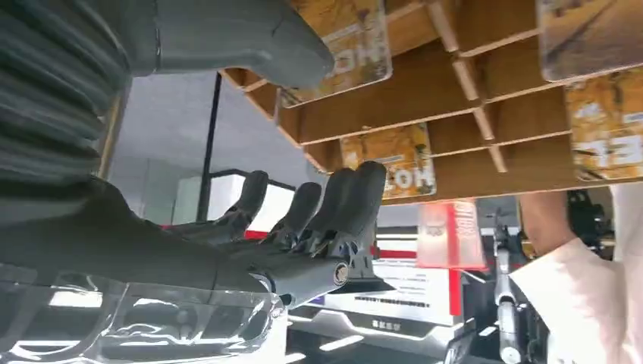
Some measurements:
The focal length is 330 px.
### Give me the depth of the surface at (460, 230). Tell me briefly.
Close to 392 mm.

### Please compare the surface at (512, 128) and the surface at (309, 116) and say which is nearer to the camera. Answer in a sentence.
It looks like the surface at (512, 128) is nearer.

### Please tell me the depth of the surface at (406, 115) as seen from the camera. Answer in a sentence.
Its depth is about 155 mm.

### Estimate the distance from the camera to the surface at (452, 232). Tell me briefly.
About 393 mm from the camera.

